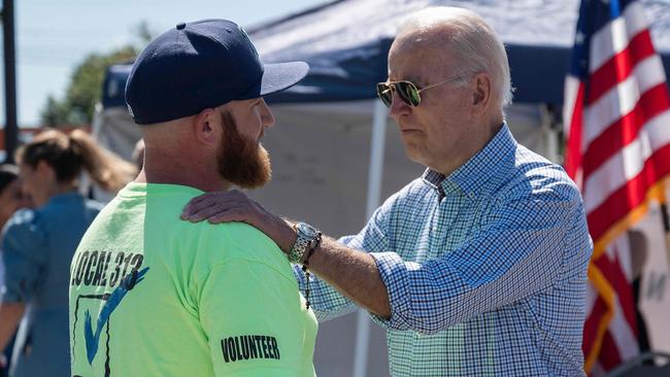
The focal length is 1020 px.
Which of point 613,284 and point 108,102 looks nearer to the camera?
point 613,284

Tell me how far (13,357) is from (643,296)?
15.0 ft

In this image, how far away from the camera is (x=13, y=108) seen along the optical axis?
24.7 ft

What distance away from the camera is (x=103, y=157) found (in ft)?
15.3

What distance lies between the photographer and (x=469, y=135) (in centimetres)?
240

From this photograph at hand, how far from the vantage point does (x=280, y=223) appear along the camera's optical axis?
1.98m

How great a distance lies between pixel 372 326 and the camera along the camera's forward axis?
6.37m

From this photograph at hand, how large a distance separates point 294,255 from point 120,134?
192 inches

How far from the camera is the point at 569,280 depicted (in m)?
2.30

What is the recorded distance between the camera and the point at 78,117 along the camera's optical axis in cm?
6738

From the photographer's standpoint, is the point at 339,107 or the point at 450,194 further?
the point at 339,107

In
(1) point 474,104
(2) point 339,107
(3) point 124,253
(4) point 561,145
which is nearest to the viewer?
(3) point 124,253

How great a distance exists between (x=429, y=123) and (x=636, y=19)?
2.45 m

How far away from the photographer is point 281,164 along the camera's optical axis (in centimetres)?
651

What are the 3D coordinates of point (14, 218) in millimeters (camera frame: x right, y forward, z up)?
(-1362, 4324, -129)

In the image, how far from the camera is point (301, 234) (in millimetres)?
2045

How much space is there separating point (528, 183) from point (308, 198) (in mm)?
4401

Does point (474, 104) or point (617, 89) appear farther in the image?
point (617, 89)

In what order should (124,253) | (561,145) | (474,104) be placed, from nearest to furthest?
(124,253) → (474,104) → (561,145)

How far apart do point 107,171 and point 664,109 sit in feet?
8.12

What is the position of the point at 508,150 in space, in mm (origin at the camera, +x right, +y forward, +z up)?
(406, 2373, 88)

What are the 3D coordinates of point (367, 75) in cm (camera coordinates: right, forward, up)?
(16, 490, 54)

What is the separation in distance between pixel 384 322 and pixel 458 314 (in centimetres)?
16
